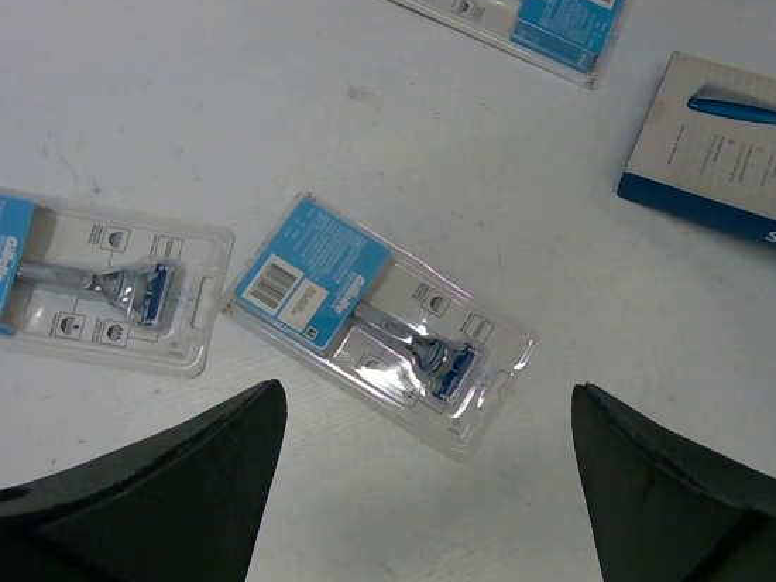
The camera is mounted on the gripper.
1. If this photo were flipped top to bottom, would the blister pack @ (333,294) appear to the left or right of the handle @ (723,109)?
left
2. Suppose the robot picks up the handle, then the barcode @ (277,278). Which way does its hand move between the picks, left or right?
left
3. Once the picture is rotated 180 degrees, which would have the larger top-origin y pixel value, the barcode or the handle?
the handle
